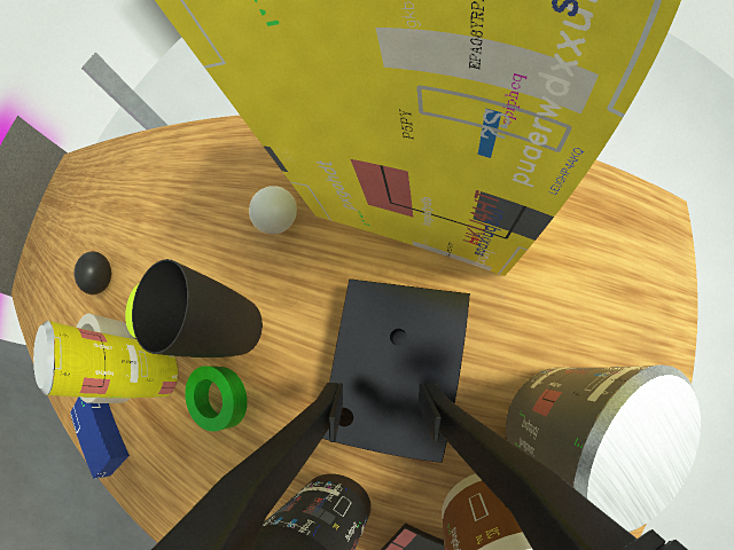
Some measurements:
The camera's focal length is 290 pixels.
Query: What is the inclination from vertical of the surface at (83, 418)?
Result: approximately 90 degrees
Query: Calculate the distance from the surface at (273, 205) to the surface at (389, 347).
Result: approximately 0.13 m
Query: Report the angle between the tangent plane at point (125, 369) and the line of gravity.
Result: approximately 0 degrees
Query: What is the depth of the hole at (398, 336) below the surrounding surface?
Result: approximately 0.02 m
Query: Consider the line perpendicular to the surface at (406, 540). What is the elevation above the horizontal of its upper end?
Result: approximately 90 degrees
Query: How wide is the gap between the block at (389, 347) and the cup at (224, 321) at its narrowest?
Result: approximately 0.07 m
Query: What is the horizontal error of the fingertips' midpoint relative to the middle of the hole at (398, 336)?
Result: approximately 0.03 m
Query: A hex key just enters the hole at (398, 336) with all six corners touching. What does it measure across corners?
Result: approximately 0.01 m
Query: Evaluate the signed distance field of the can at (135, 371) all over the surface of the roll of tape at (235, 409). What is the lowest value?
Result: approximately 0.03 m
